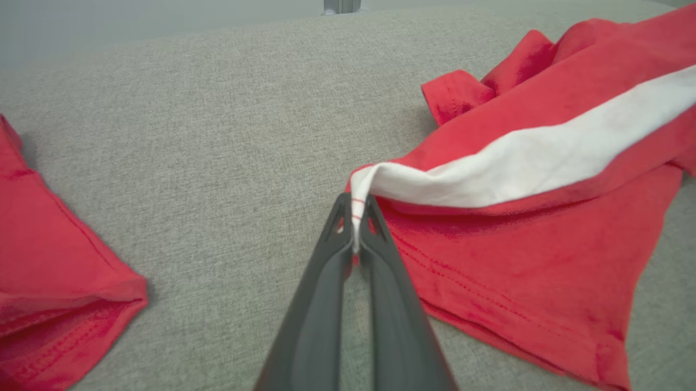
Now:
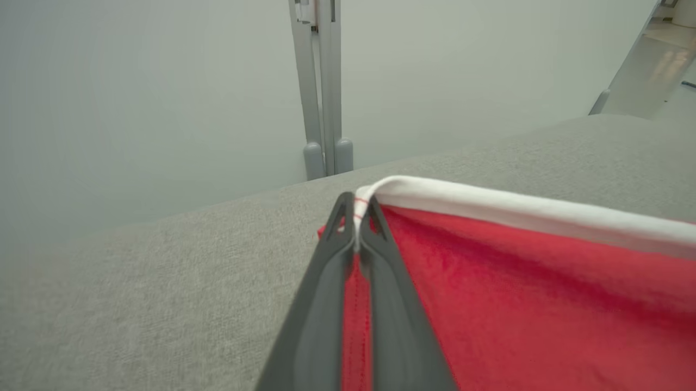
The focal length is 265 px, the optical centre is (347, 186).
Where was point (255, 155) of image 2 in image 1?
[268, 16]
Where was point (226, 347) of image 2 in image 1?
[268, 86]
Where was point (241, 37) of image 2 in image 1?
out of view
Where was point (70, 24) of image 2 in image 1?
out of view
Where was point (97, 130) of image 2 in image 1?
out of view
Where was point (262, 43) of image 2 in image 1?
out of view
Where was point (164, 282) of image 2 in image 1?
[207, 52]
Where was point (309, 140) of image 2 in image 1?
[323, 4]
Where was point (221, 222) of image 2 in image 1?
[250, 24]
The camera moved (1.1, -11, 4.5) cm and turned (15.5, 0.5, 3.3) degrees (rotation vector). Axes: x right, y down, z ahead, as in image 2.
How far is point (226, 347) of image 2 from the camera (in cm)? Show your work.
Same point in image 1: (268, 86)
Lens distortion: small
Without the rotation = (268, 86) rotated by (-15.5, -0.5, -3.3) degrees = (267, 166)
Shift in y = 166 - 347 = -181 px
Pixels from centre = 166 - 186 = -20 px
Depth = (focal length * move down - pixels from centre * move ahead) / shift = (265 * (-11) - (-20) * 4.5) / (-181) = (-2915 - (-90)) / (-181) = -2825 / (-181) = 15.6 cm
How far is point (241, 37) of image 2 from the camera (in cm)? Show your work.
Same point in image 1: out of view, so can't triangulate
Depth by eye ~ 39.8 cm
